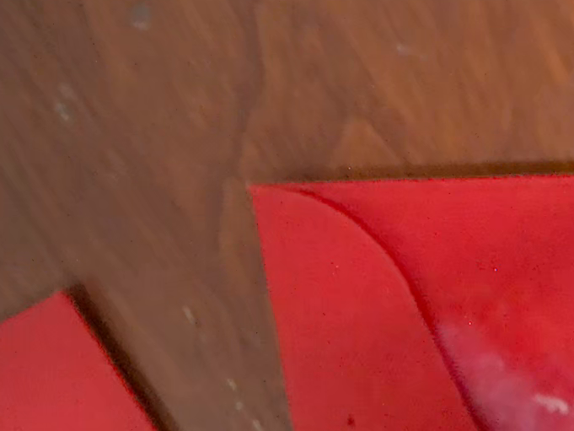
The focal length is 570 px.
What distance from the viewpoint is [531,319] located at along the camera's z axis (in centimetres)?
6.6

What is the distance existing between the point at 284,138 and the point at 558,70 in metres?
0.035

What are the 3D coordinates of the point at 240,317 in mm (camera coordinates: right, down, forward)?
(-6, 14, 85)

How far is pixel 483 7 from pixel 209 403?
0.066 metres

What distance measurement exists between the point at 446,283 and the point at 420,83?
0.077 ft

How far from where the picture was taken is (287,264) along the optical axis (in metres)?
0.079

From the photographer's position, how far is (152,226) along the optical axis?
0.087 meters

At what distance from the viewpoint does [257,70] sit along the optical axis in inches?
2.97

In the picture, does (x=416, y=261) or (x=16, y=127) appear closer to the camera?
(x=416, y=261)

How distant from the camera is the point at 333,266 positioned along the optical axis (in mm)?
75

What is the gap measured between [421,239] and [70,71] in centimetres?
5.0

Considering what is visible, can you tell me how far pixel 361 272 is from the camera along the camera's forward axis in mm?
74

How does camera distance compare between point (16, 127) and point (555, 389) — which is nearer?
point (555, 389)

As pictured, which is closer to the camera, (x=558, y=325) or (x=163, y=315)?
(x=558, y=325)

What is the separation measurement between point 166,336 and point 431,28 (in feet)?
0.186

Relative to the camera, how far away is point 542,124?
6.3 cm

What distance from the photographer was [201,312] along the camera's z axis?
0.088 meters

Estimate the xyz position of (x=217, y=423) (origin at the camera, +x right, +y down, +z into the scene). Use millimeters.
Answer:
(-10, 30, 92)

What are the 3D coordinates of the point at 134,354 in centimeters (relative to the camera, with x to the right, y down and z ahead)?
(-2.1, 2.0, 9.5)

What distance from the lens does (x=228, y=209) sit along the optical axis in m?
0.082

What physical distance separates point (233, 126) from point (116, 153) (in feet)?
0.057
